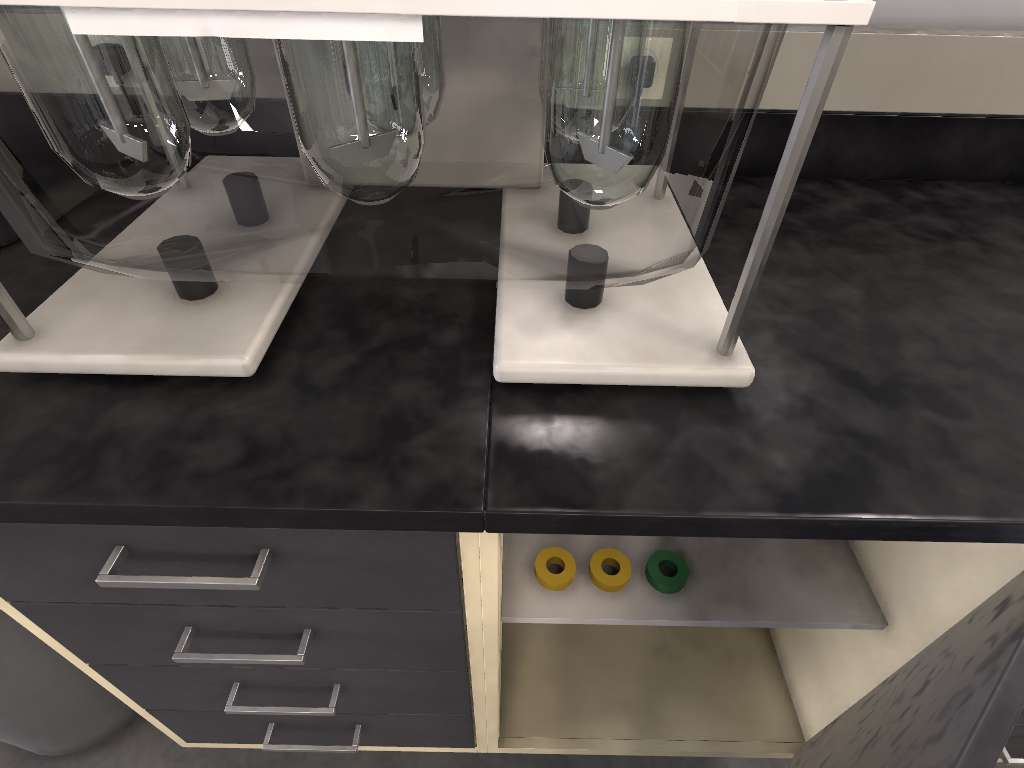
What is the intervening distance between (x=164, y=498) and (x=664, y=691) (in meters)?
0.949

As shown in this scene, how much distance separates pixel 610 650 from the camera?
1084mm

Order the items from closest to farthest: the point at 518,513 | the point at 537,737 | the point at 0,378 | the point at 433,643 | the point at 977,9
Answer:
the point at 518,513 → the point at 0,378 → the point at 433,643 → the point at 977,9 → the point at 537,737

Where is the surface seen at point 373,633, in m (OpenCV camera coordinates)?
(-0.162, 0.291, 0.647)

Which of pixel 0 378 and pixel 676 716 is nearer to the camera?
pixel 0 378

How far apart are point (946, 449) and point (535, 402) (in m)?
0.359

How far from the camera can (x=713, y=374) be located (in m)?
0.501

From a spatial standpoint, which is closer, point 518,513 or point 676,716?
point 518,513

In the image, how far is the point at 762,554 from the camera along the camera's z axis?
0.847 meters

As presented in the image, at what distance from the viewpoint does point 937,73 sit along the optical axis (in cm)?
78.7

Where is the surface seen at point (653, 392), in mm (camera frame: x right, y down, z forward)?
(135, 8, 528)

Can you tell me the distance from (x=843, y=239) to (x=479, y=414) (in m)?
0.593

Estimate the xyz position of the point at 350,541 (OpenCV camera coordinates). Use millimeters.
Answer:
(-149, 146, 513)

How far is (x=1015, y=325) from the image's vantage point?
2.031 feet

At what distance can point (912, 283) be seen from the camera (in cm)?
68.0

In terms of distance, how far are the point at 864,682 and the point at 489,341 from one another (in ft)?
2.525

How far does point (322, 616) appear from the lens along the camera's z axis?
0.619m

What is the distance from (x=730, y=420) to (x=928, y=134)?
0.717m

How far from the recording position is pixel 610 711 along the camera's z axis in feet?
3.298

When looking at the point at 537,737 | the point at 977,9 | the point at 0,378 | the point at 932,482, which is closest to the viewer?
the point at 932,482

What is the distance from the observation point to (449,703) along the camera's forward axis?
0.805m

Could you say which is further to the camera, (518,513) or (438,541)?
(438,541)

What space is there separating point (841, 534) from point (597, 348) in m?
0.250
